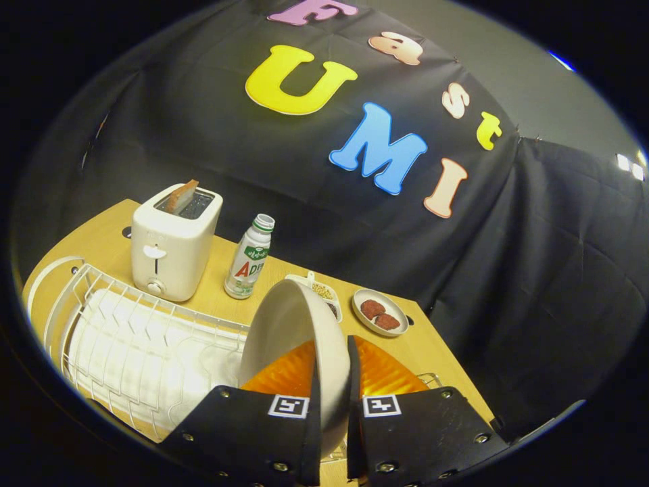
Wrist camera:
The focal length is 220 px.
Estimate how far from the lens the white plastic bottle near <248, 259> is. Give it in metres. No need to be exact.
0.37 m, roughly.

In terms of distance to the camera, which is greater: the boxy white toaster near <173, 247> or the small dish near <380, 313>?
The small dish is further away.

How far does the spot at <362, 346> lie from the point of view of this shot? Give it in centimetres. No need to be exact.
11 cm from the camera.

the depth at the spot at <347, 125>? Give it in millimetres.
Maybe 633 mm.

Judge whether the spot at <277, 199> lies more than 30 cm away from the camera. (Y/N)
Y

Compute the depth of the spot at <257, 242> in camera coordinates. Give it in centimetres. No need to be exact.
Around 36 cm.

